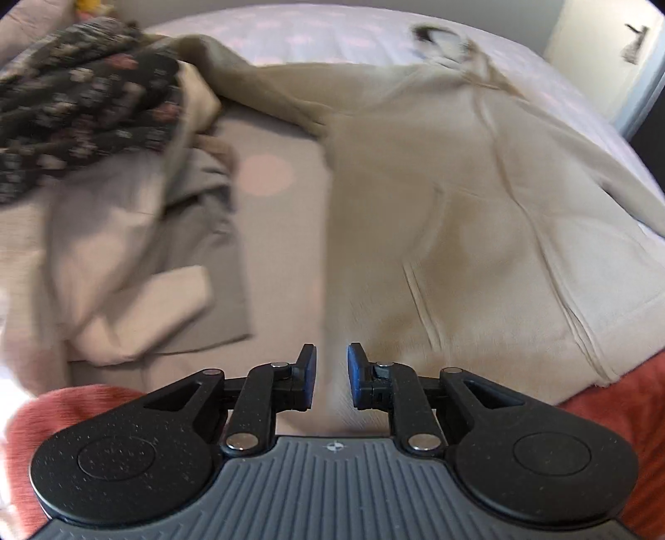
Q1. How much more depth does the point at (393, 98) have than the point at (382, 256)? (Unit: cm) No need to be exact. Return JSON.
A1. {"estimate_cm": 10}

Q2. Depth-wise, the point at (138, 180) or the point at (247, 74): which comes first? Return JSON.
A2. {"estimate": "point at (138, 180)"}

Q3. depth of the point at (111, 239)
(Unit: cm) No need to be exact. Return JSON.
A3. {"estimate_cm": 21}

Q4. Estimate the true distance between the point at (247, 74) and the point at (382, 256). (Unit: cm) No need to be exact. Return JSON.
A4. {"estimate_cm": 31}

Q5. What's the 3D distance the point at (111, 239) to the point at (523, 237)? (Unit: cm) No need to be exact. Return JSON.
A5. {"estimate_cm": 44}

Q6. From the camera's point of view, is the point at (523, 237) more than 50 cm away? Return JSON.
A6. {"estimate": false}

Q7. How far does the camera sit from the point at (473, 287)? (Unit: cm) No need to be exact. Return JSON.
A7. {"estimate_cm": 30}

